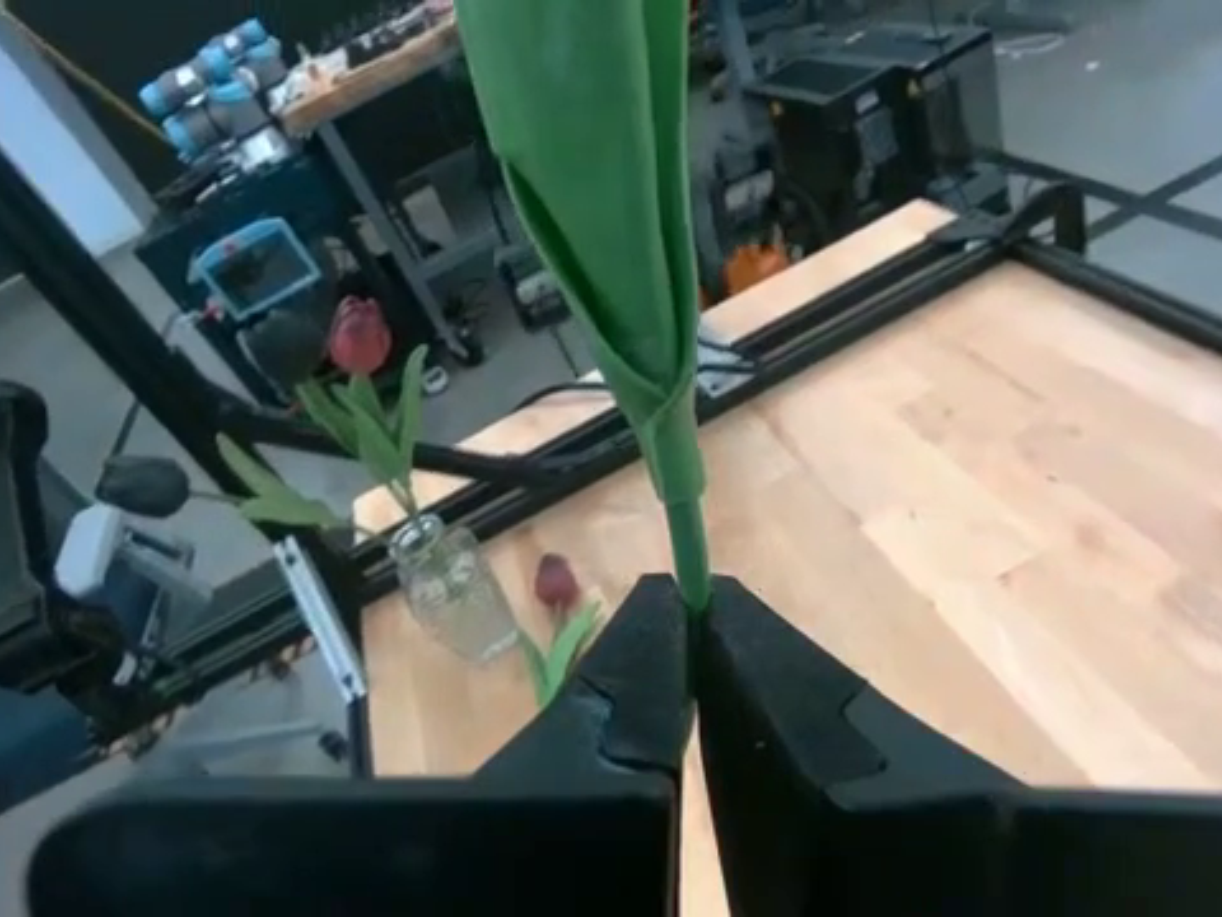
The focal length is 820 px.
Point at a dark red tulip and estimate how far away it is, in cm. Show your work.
Position in the image: (357, 334)
Opposite edges: (360, 299), (360, 373)
Span in pixels = 373 - 299 = 74 px
Actual span ≈ 4.3 cm
Distance = focal length × actual span / span in pixels = 820 × 4.3 / 74 = 47.6 cm
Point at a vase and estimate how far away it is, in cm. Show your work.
Position in the image: (444, 571)
Opposite edges: (411, 608), (489, 569)
Span in pixels = √((489 - 411)² + (608 - 569)²) = 87 px
Actual span ≈ 6.5 cm
Distance = focal length × actual span / span in pixels = 820 × 6.5 / 87 = 61.3 cm
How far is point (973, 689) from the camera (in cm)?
50.6
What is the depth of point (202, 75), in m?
2.363
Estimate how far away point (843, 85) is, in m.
2.224
